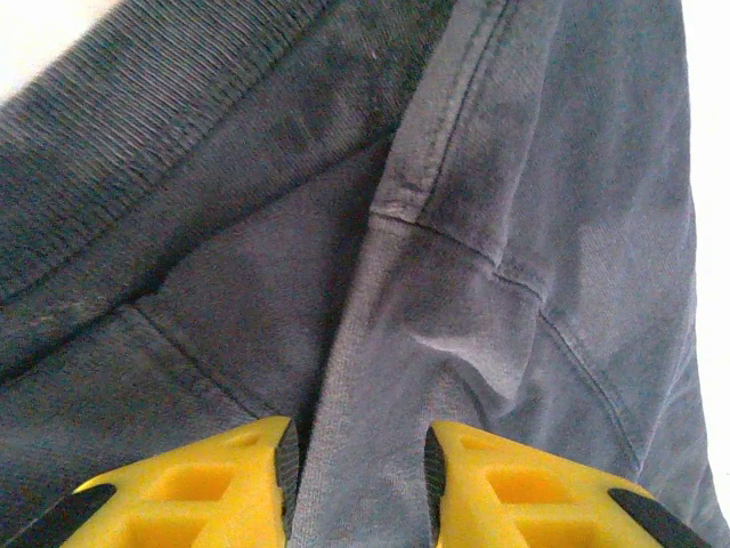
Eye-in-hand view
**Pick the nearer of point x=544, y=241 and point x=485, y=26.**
point x=485, y=26

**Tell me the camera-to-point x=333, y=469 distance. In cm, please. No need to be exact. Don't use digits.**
twelve centimetres

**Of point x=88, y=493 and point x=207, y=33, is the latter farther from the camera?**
yes

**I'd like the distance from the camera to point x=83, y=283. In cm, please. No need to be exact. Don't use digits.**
nine centimetres

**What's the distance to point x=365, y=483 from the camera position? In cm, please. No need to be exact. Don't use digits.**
thirteen centimetres

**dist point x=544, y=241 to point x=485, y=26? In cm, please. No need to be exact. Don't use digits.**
six centimetres

